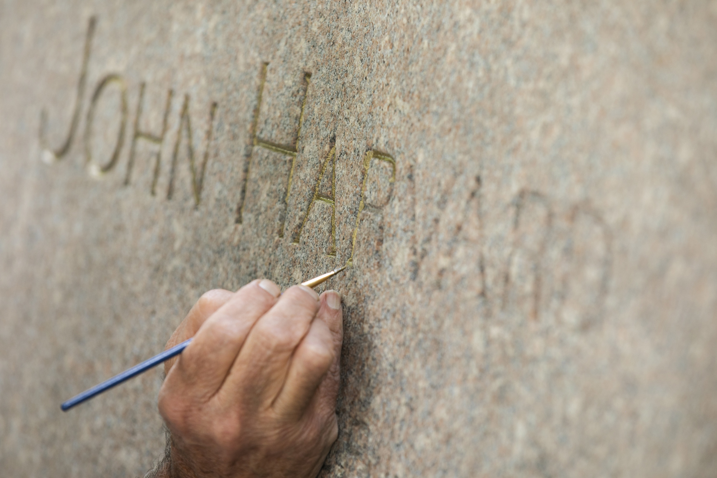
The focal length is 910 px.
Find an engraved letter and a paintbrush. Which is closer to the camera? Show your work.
Engraved letter: pixel (272, 148), depth ≈ 53.5 cm
Paintbrush: pixel (159, 358), depth ≈ 43.3 cm
Depths: 43.3 < 53.5
Answer: paintbrush
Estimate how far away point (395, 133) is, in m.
0.45
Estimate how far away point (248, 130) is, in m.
0.55
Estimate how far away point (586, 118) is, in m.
0.37
